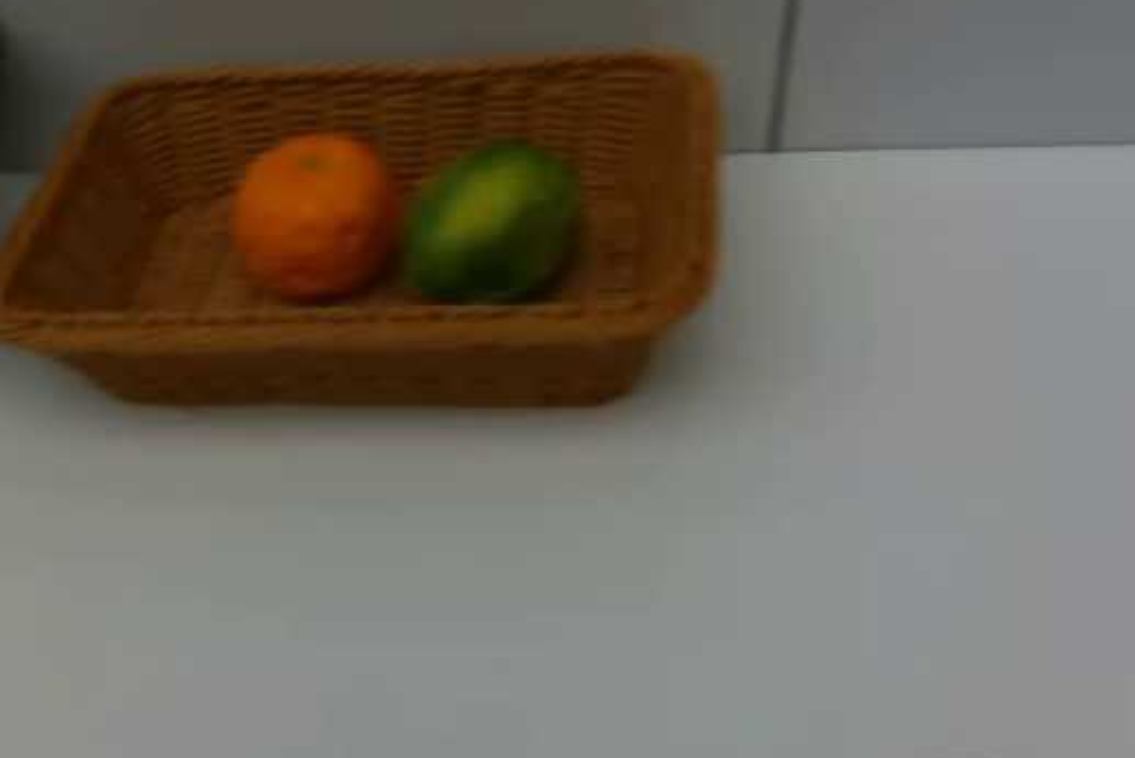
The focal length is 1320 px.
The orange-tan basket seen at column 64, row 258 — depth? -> 57 centimeters
